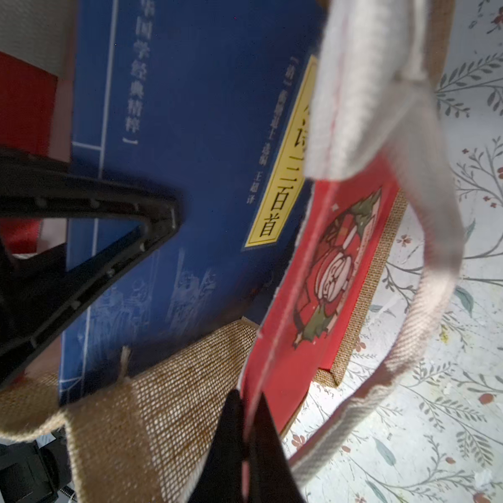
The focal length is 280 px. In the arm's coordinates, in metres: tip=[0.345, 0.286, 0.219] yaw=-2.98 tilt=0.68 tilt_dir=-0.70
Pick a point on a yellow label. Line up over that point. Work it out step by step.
Yellow label: at (285, 184)
Going straight down, the gripper lands at: (347, 309)
Offset right in the image ≈ -0.012 m
Offset up in the image ≈ 0.087 m
Image right, in the arm's axes = (cos(yaw), sin(yaw)) = (cos(-2.98), sin(-2.98)) = (-0.987, -0.161)
Image up, in the arm's axes = (-sin(yaw), cos(yaw)) = (0.161, -0.987)
Move = offset right · image right + offset up · image up = -0.012 · (-0.987, -0.161) + 0.087 · (0.161, -0.987) = (0.026, -0.084) m
Target = tip + move = (0.345, 0.286) + (0.026, -0.084) = (0.371, 0.202) m
Length of the move = √(0.026² + (-0.084)²) = 0.088 m
Lined up before the move (within 0.02 m)? 0.088 ≥ 0.02, so no
